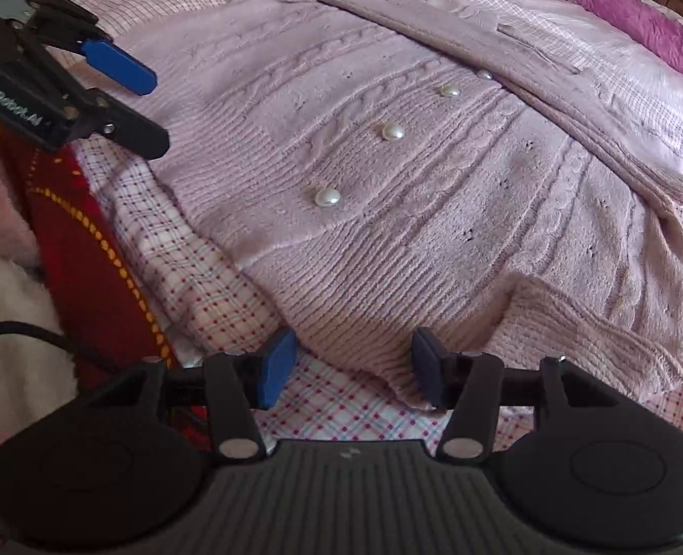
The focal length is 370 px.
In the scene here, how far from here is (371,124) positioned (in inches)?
8.87

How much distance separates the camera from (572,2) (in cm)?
94.5

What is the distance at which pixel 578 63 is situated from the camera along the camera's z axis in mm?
398

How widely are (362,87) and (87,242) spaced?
0.203 metres

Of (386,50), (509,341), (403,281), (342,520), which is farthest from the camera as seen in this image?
(386,50)

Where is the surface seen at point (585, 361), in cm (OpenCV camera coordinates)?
(10.9, 4.0, 14.2)

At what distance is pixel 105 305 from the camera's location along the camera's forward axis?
14.3 cm

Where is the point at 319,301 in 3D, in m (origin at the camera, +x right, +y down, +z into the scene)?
(-0.010, 0.011, 0.172)

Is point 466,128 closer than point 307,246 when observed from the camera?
No

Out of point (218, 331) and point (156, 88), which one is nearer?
point (218, 331)

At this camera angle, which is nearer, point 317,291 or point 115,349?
point 115,349

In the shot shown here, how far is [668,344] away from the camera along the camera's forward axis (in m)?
0.157

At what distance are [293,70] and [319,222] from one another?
134 mm

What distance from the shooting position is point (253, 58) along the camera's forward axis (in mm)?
254

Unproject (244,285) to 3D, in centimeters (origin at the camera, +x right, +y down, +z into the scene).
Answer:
(-4.5, 0.4, 17.3)

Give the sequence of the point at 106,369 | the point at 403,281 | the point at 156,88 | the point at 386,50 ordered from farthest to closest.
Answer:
the point at 386,50, the point at 156,88, the point at 403,281, the point at 106,369

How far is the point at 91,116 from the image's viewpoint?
12.4 centimetres

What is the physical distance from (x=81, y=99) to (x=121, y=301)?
0.087m

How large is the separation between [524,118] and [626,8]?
1.521 metres

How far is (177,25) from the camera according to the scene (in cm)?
25.2

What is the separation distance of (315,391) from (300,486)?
0.099 m

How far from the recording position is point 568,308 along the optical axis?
16.0 centimetres

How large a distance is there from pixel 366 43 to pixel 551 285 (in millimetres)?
247
